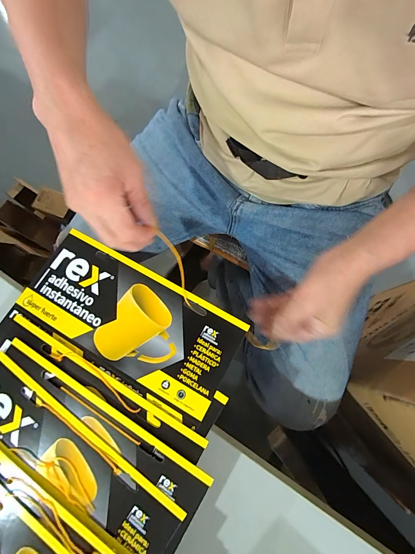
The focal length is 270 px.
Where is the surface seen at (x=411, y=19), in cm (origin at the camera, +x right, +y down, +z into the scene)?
(12.2, -15.4, 16.3)

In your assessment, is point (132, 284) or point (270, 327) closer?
point (132, 284)

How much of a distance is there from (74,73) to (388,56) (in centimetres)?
24.0

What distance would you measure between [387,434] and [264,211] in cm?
33.0

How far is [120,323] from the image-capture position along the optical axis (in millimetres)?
277

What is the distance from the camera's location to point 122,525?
0.229m

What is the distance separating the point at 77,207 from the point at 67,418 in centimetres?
18.9

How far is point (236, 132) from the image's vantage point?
29.8cm

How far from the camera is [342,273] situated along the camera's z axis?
0.284 m

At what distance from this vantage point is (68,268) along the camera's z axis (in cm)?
29.6

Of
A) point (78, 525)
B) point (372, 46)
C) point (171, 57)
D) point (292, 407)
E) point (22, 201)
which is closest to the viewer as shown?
point (372, 46)

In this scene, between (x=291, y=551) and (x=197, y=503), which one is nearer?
(x=197, y=503)

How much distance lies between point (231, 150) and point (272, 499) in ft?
1.241

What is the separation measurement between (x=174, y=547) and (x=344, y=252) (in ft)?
1.020

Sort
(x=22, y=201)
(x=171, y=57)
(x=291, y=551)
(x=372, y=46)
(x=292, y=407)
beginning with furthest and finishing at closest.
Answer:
(x=171, y=57), (x=22, y=201), (x=292, y=407), (x=291, y=551), (x=372, y=46)

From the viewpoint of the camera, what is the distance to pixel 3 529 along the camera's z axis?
227 millimetres

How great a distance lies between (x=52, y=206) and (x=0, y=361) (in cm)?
83.2

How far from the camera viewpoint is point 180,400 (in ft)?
0.835

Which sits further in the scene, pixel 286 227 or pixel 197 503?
pixel 286 227

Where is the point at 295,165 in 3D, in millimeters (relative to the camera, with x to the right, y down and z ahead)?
(92, -116, 284)

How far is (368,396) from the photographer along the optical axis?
344 mm

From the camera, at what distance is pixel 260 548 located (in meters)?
0.261

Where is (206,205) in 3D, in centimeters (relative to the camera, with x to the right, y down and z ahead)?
(-0.2, -11.3, 43.1)
